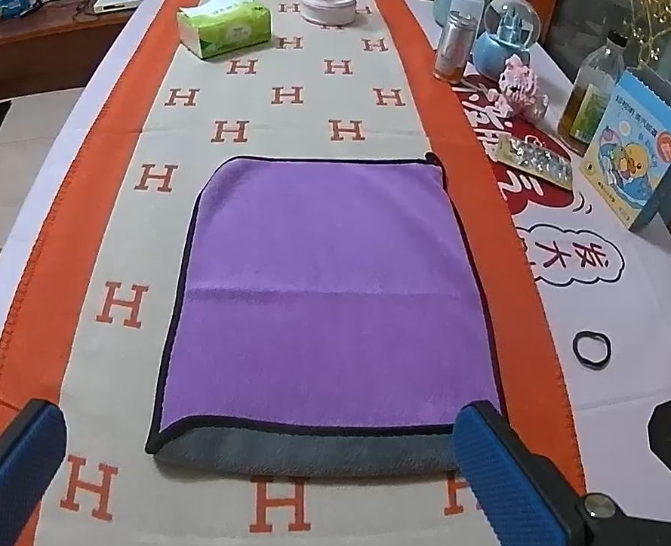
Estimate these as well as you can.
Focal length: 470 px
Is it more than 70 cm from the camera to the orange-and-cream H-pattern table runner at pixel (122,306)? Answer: no
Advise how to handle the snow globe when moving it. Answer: Grip gently and keep it upright
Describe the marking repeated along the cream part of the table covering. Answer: Orange letter H shapes
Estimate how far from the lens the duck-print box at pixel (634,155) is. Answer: It's 50.6 cm away.
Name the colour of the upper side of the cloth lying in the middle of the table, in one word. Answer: Purple
